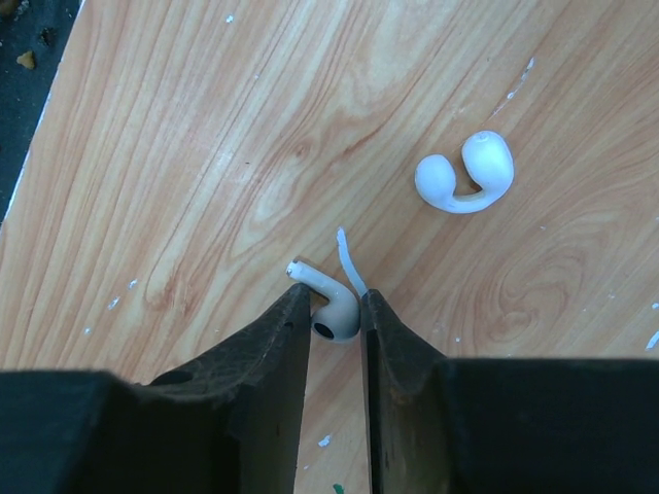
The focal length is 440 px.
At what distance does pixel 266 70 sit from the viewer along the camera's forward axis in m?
0.130

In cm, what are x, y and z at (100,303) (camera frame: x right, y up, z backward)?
(-8.1, -2.0, -16.1)

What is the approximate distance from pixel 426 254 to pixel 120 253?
0.103 m

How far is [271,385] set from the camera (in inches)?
3.55

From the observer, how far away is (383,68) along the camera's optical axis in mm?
127

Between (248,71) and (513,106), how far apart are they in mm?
79

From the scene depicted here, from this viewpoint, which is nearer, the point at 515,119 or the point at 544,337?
the point at 515,119

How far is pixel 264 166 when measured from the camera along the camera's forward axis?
139mm

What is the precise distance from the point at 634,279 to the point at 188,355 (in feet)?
0.518

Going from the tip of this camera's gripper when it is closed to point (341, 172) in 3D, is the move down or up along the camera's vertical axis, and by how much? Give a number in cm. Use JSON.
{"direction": "up", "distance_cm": 4.0}

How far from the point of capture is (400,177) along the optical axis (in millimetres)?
137

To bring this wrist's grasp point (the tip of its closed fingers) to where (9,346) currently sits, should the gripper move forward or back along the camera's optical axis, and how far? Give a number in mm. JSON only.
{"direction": "forward", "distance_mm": 20}

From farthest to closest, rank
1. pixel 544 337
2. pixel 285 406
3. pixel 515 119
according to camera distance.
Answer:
pixel 544 337 → pixel 515 119 → pixel 285 406

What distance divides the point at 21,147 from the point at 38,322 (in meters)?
0.064

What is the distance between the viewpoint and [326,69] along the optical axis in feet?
0.421

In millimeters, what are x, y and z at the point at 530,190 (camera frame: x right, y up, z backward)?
(63, 18, -135)

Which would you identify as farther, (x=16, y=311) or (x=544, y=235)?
(x=16, y=311)

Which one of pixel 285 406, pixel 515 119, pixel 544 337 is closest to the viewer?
pixel 285 406

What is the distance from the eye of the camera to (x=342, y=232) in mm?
144

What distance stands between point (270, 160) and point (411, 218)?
1.90 inches

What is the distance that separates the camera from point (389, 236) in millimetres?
144

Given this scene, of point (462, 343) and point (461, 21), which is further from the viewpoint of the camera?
point (462, 343)

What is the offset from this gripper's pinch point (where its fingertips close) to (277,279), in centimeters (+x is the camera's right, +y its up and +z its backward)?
(-1.9, 0.6, -0.2)

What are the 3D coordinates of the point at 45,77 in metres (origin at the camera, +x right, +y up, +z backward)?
(-0.097, 0.058, -0.155)

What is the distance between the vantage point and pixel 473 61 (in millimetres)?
124

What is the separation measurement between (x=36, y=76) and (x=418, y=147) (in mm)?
133

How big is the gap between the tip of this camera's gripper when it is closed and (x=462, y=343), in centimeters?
4.9
